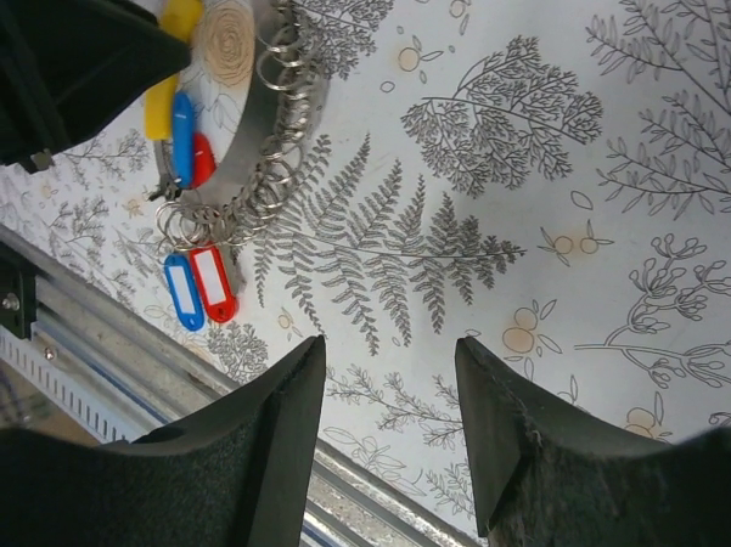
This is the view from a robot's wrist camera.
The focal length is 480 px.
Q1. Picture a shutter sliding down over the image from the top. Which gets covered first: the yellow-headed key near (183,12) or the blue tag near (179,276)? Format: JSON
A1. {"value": "the yellow-headed key"}

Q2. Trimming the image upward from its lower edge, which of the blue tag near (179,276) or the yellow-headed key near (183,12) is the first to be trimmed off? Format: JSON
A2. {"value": "the blue tag"}

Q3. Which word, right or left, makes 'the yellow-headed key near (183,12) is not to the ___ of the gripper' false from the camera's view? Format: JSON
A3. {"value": "left"}

